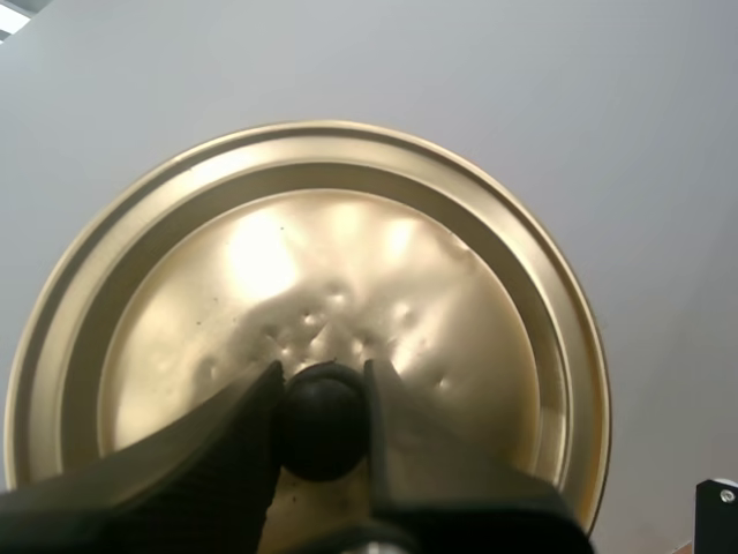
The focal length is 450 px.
Question: Need to know how much deeper point 299,49 is than point 321,429. Tell me briefly.
Answer: 21.4 centimeters behind.

Question: Need to know how much deeper point 659,142 is than point 61,103. Tell me briefly.
Answer: 7.3 centimeters behind.

Question: Need to know how much deeper point 637,257 is than point 44,127. Tell me briefly.
Answer: 9.6 centimeters behind.

Question: What's the length of the vector from point 61,103 to point 637,257? Tell me briefly.
Answer: Best guess: 48.8 centimeters.

Question: Tell me how far into the scene point 513,96 sits, measured from the camera. Tell me briefly.
Answer: 36.0 centimeters, roughly.

Question: What's the spatial distance between point 44,127 and point 659,142? Tell me briefly.
Answer: Around 49.0 centimeters, point to point.

